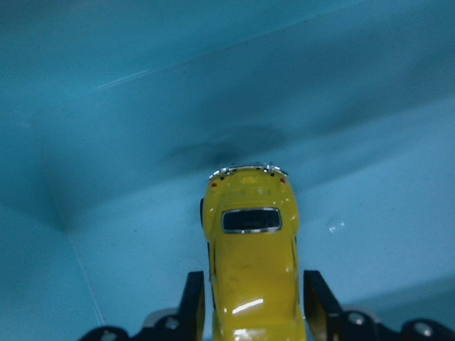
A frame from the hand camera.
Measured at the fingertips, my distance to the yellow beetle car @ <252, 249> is 4 cm.
